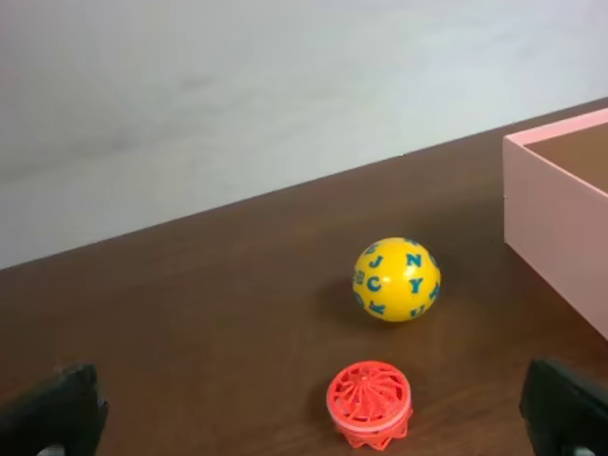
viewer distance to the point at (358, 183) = 59.4 cm.
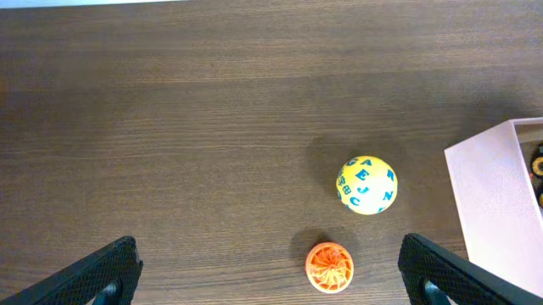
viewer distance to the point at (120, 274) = 8.4 cm.
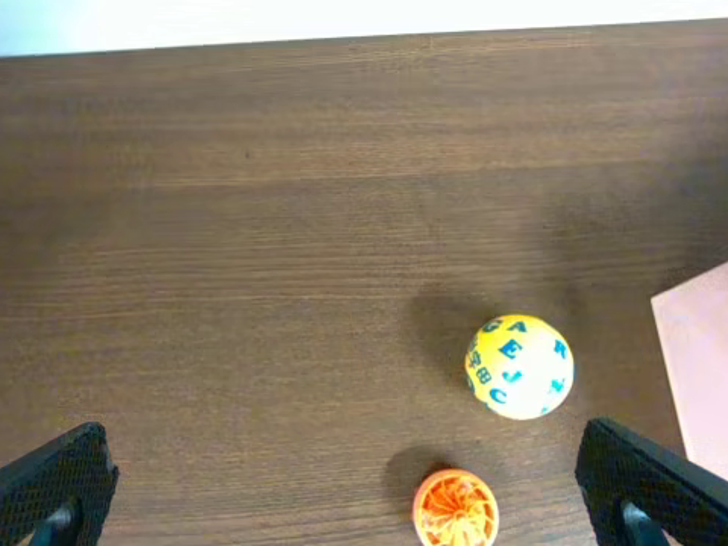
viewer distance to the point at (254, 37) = 45.1 cm.
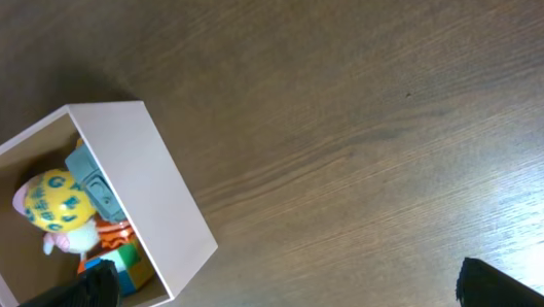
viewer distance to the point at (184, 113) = 36.7 cm.
